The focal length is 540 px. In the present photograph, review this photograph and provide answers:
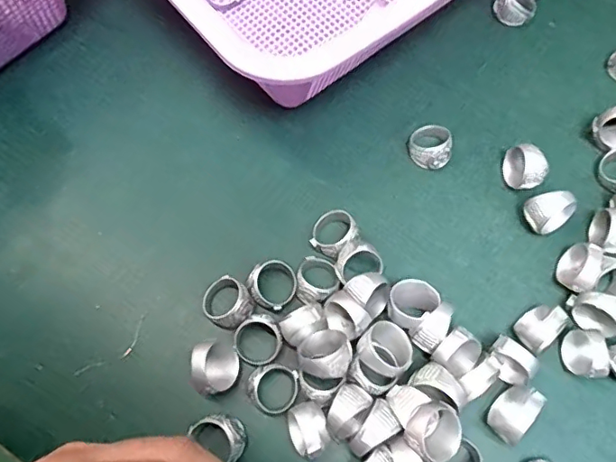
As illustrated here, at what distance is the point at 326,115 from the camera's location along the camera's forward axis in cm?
33.8

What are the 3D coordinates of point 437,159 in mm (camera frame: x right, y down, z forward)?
(77, -42, 315)

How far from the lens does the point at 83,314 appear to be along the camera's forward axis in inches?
11.65

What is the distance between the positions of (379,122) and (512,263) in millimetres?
117

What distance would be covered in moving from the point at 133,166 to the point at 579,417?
286mm

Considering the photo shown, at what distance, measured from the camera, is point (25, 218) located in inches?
12.56

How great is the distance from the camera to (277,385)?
11.24 inches

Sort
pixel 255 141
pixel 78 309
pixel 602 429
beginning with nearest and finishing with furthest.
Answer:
pixel 602 429 < pixel 78 309 < pixel 255 141

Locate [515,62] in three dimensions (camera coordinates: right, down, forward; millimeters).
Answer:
(136, -110, 350)

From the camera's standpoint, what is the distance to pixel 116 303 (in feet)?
0.978

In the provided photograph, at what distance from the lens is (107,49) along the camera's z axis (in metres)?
0.356

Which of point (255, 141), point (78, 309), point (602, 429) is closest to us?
point (602, 429)

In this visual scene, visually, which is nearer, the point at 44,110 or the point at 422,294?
the point at 422,294

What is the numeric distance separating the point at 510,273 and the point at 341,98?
0.148m

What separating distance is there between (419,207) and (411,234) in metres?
0.018

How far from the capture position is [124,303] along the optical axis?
11.74 inches

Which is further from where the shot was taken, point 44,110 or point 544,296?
point 44,110

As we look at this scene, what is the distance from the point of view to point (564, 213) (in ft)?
1.004

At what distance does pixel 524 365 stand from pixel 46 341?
24.9 cm

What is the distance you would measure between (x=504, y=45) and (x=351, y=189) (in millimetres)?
146

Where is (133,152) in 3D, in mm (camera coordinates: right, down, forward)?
(-108, -48, 335)

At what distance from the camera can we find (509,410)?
270 millimetres
